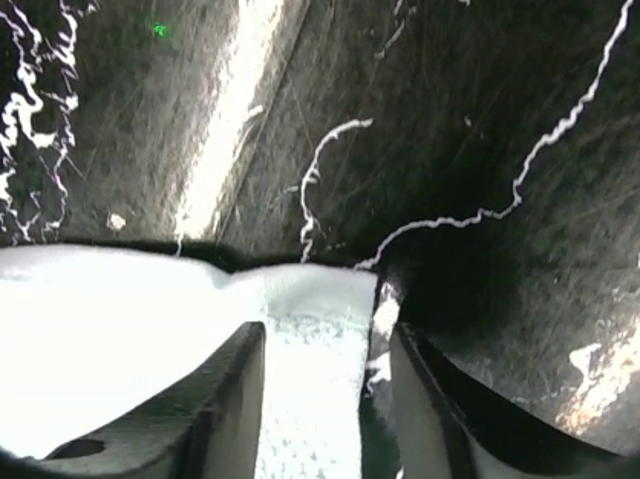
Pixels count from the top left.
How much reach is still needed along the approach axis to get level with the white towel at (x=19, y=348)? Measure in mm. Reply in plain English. In the pointing direction, the distance still to close between the jaws and the white towel at (x=19, y=348) is 15mm.
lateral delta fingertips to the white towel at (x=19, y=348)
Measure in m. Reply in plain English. The lateral shift required before the jaws line up with the white towel at (x=19, y=348) is 0.093m to the left.
